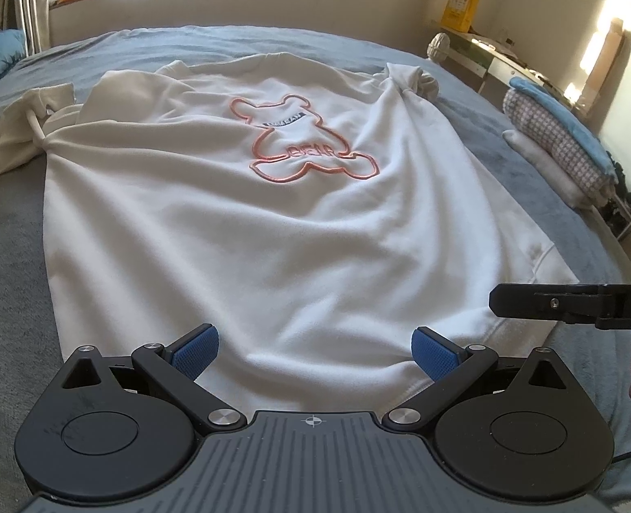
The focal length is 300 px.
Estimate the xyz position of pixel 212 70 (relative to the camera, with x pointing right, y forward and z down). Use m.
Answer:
(-0.155, 0.379, -0.281)

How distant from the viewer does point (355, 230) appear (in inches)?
9.22

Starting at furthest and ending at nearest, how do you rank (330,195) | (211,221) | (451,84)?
(451,84) > (330,195) > (211,221)

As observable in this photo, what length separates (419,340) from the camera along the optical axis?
0.14m

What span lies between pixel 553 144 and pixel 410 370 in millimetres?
581

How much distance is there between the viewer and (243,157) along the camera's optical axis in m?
0.27

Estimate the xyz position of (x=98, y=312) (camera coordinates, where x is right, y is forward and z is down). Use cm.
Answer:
(-13.3, 15.0, 3.4)

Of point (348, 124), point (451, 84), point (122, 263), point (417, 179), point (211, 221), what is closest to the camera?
point (122, 263)

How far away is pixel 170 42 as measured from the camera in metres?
0.52

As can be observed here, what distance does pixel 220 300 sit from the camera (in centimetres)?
18.1

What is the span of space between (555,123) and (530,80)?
92.7 cm

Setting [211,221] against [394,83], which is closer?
[211,221]

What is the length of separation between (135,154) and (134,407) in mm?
253

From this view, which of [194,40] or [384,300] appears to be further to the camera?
[194,40]

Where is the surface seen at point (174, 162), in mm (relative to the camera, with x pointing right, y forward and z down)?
(-125, 240, -83)

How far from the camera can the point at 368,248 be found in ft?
0.74

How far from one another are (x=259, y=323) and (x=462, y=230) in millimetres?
212

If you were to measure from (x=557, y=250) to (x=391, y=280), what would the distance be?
27.1 cm

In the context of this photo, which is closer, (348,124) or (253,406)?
(253,406)

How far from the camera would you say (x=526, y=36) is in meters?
1.17

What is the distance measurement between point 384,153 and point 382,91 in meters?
0.20

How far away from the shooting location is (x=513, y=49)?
1.26 meters

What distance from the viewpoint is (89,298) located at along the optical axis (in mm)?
153
